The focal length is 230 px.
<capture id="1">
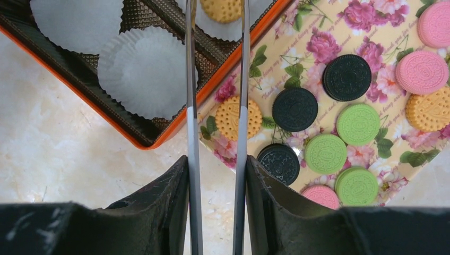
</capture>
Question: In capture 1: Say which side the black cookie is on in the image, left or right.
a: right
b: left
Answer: a: right

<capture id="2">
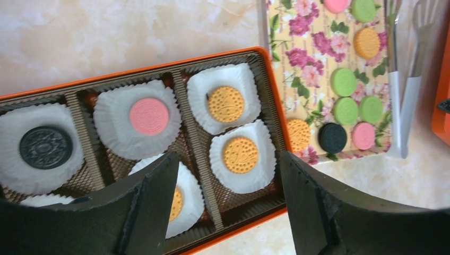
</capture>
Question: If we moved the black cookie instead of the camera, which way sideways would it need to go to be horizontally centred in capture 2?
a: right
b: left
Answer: a: right

